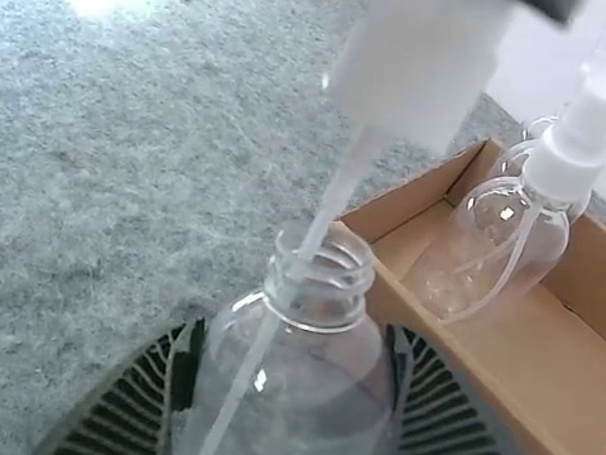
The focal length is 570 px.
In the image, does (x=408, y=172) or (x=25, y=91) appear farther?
(x=408, y=172)

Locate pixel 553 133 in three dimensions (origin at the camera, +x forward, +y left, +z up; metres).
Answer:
(0.210, -0.092, 0.035)

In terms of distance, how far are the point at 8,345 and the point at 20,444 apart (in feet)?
0.138

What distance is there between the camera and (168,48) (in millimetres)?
423

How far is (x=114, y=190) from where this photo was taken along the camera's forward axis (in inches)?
12.19

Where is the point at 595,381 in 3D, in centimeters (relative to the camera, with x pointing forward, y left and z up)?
(33.9, -17.2, -9.0)

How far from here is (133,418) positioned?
9.7 cm

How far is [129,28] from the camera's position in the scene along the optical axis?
1.387 feet

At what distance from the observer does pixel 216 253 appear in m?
0.306

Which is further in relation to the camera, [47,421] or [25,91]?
[25,91]

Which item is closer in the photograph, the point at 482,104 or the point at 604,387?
the point at 604,387

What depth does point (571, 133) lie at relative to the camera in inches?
7.97

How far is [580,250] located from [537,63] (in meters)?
0.251

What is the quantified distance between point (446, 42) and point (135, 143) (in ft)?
0.932

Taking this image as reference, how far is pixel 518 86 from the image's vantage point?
555 mm

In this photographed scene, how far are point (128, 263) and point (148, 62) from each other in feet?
0.595

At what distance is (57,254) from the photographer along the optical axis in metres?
0.270

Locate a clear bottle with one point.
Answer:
[288,411]
